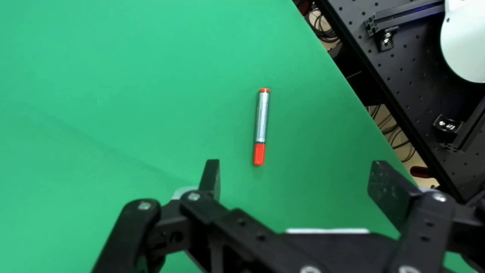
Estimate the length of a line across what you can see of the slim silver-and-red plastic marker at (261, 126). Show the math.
Real size ~ 13.1 cm
Endpoints: (258, 165), (264, 88)
Apparent size = sqrt((264 - 258)**2 + (165 - 88)**2) = 77 px
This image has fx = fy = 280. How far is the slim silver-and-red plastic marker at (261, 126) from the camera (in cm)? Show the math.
Depth = focal length * real size / apparent size = 280 * 13.1 / 77 = 47.6 cm
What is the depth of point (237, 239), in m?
0.08
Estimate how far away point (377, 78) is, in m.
0.51
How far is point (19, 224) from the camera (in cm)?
44.4
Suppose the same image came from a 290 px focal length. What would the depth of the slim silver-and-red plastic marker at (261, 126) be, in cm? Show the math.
Depth = focal length * real size / apparent size = 290 * 13.1 / 77 = 49.3 cm
